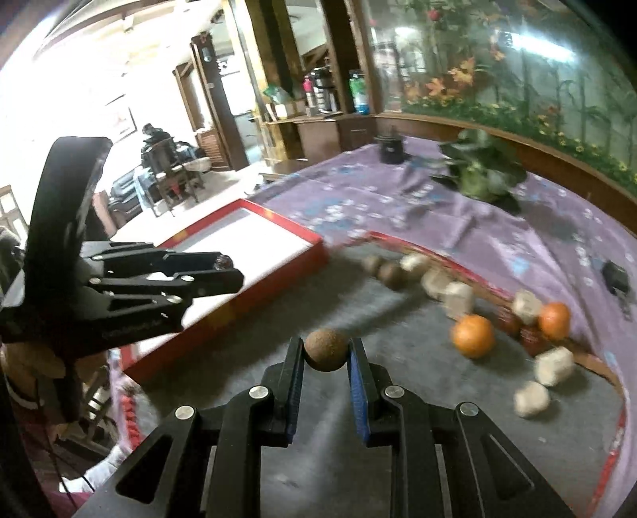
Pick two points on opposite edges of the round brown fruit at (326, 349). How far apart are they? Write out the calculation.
Actual span ~ 2.1 cm
Edge pixels: (324, 372), (328, 328)
Span in pixels = sqrt((328 - 324)**2 + (372 - 328)**2) = 44 px
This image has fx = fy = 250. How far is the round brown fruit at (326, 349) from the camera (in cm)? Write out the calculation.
Depth = focal length * actual span / span in pixels = 250 * 2.1 / 44 = 11.9 cm
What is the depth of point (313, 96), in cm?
145.5
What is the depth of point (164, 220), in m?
2.70
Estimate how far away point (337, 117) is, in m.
1.32
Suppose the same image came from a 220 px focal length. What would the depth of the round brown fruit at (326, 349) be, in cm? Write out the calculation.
Depth = focal length * actual span / span in pixels = 220 * 2.1 / 44 = 10.5 cm
